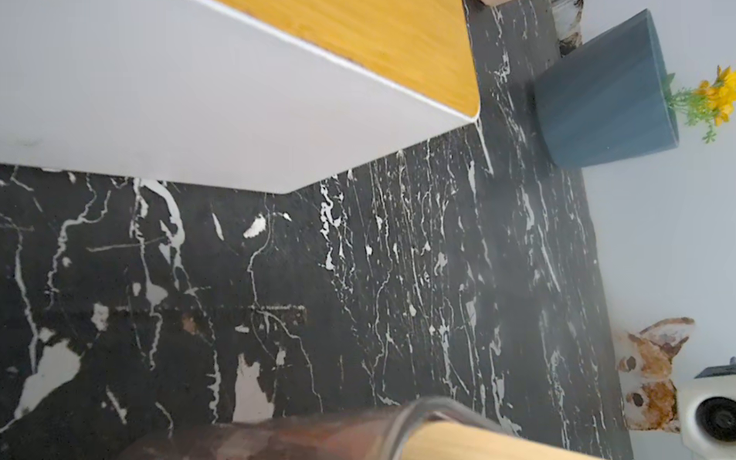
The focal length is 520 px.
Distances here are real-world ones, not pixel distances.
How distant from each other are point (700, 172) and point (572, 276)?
0.26m

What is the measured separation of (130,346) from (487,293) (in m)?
0.29

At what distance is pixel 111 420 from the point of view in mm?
152

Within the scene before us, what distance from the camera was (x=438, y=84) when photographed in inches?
6.77

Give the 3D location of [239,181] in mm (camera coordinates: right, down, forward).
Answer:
(-51, -17, 207)

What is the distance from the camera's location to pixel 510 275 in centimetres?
45.0

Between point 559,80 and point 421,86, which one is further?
point 559,80

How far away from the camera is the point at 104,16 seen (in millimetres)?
94

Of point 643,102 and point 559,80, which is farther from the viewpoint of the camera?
point 559,80

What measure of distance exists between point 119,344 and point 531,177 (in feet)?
1.56

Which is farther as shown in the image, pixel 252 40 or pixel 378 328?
pixel 378 328

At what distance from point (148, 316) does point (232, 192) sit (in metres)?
0.06

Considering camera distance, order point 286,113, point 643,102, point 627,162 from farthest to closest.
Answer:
point 627,162, point 643,102, point 286,113

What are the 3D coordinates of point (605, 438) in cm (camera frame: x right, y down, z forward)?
(27.2, 22.7, 58.0)

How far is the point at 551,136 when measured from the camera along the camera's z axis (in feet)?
1.96

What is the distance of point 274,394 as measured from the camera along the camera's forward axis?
207 mm

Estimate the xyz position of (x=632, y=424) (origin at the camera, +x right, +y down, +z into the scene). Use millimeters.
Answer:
(370, 259, 711)

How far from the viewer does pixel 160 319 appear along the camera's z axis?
0.17 m

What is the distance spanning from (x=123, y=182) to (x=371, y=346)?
0.14m

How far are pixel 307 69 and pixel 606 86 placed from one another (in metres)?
0.50

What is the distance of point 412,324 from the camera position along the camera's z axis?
0.998 ft

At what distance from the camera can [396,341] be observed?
0.29 metres

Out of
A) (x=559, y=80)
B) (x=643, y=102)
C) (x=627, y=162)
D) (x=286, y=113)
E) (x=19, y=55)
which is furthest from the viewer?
(x=627, y=162)
